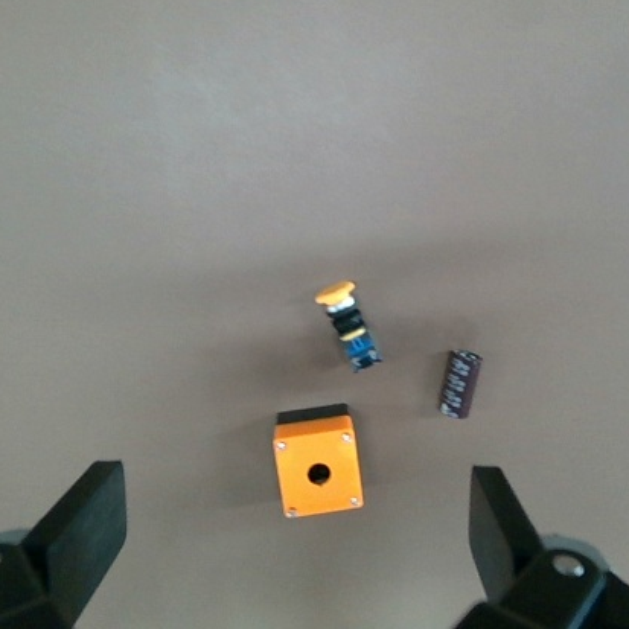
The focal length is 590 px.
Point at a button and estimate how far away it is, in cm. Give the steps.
Location: (319, 465)
Endpoints: (309, 410), (324, 512)
Span in the image = sqrt((324 - 309)^2 + (512 - 410)^2) = 103 px
True span: about 9.4 cm
Distance from the camera = focal length * true span / span in the image = 590 * 9.4 / 103 = 53.8 cm
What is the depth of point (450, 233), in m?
0.568
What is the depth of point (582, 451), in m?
0.613
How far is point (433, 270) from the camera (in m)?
0.573
